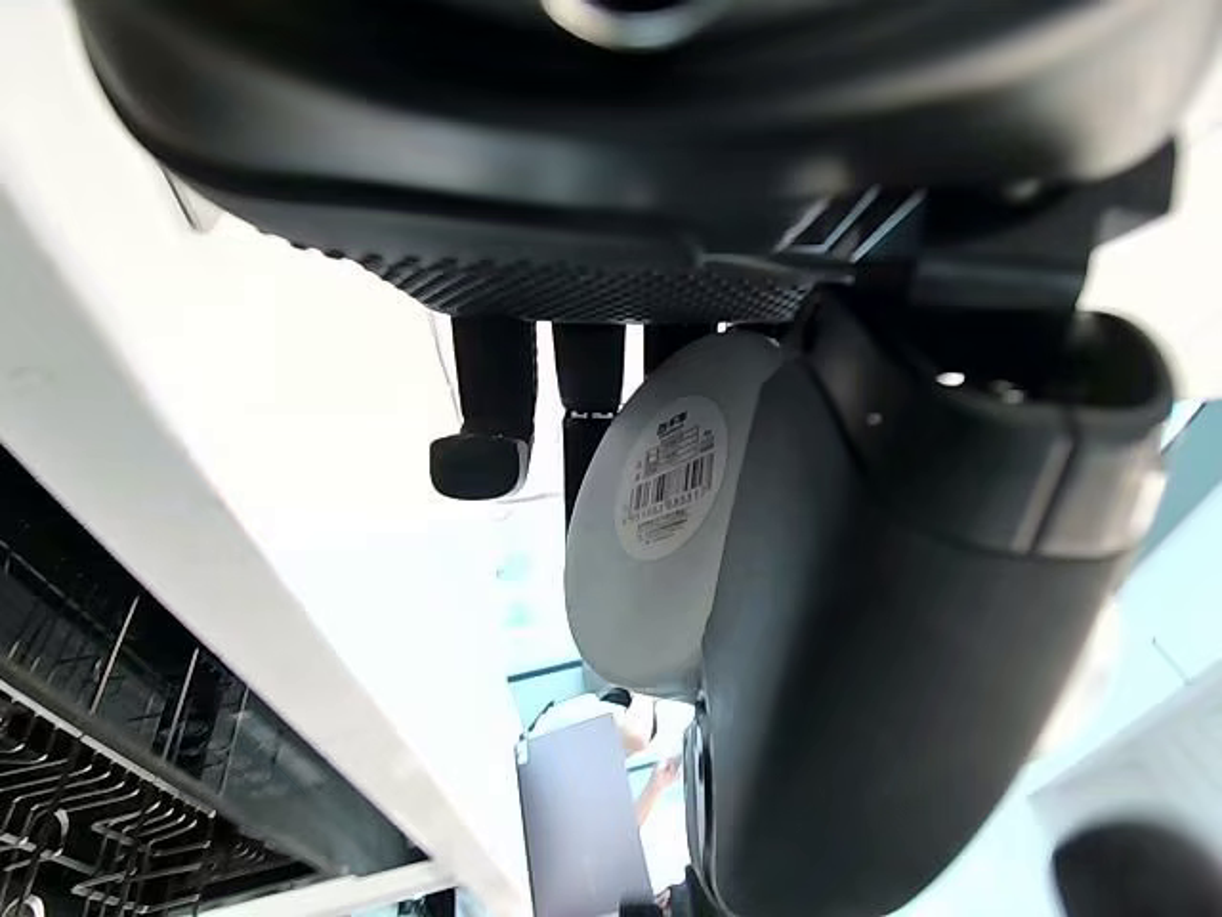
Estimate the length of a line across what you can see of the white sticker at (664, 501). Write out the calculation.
Physical size ~ 2.8 cm
Edges: (646, 559), (699, 397)
Apparent size = sqrt((699 - 646)**2 + (559 - 397)**2) = 170 px
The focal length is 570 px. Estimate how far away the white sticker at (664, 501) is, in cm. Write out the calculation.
Depth = focal length * physical size / apparent size = 570 * 2.8 / 170 = 9.4 cm
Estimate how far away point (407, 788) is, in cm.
34.2
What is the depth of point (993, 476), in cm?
4.0
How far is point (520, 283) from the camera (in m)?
0.080
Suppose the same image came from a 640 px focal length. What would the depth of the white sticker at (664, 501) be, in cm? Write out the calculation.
Depth = focal length * physical size / apparent size = 640 * 2.8 / 170 = 10.5 cm
